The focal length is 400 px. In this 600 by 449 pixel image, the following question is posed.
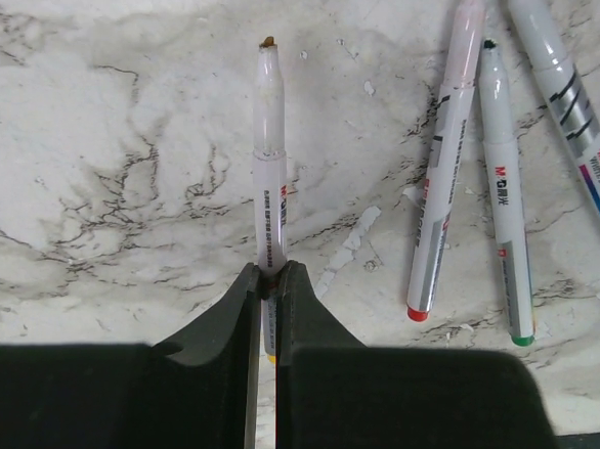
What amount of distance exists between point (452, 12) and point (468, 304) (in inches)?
4.67

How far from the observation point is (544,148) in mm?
136

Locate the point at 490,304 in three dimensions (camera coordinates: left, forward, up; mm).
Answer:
(-84, 177, -35)

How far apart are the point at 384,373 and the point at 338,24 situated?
0.115 m

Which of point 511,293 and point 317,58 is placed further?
point 511,293

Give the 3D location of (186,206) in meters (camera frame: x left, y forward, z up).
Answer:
(0.047, 0.164, 0.008)

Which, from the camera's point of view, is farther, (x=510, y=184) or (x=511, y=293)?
(x=511, y=293)

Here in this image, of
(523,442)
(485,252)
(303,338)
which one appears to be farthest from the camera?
(485,252)

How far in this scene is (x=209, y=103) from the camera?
0.457 feet

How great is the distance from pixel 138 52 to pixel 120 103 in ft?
0.068

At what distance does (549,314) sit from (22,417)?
198 millimetres

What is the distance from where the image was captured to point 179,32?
0.127m

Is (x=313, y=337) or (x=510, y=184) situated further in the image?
(x=510, y=184)

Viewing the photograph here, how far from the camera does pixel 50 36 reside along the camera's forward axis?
0.131 m

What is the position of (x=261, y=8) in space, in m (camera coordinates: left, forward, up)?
(0.012, 0.121, 0.066)

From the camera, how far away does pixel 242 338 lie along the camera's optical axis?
0.083 meters

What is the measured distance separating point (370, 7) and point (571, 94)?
2.52 inches

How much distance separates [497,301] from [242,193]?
0.119 metres

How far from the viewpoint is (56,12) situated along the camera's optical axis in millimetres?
127

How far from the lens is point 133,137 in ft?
0.490

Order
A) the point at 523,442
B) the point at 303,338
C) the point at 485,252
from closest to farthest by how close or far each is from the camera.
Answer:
the point at 523,442 → the point at 303,338 → the point at 485,252

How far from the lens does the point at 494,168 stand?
13.3cm

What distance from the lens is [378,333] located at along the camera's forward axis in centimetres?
19.4
